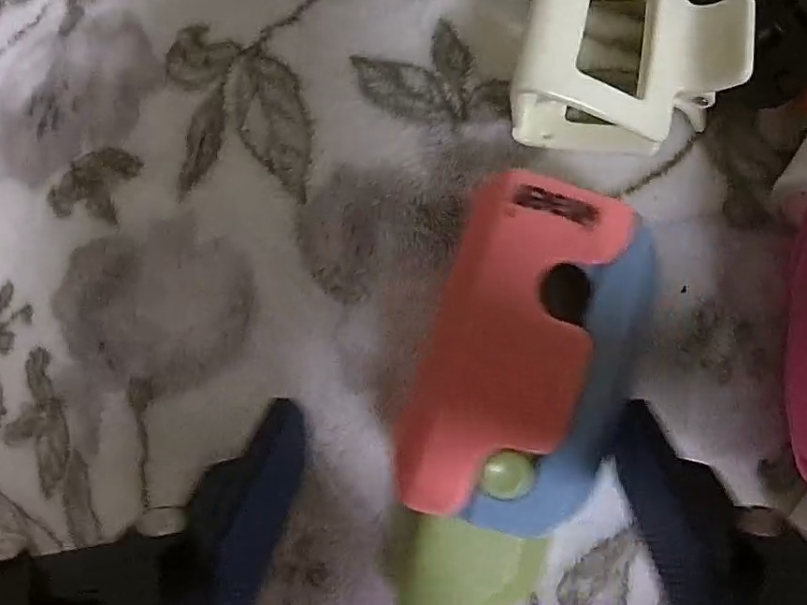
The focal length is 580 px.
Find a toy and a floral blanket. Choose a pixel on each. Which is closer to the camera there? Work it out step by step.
Toy: at (542, 318), depth ≈ 10.5 cm
Floral blanket: at (127, 127), depth ≈ 14.2 cm
Comparison: 10.5 < 14.2
Closer to the camera: toy
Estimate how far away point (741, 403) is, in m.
0.121
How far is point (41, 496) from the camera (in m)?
0.130
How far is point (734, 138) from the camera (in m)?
0.130
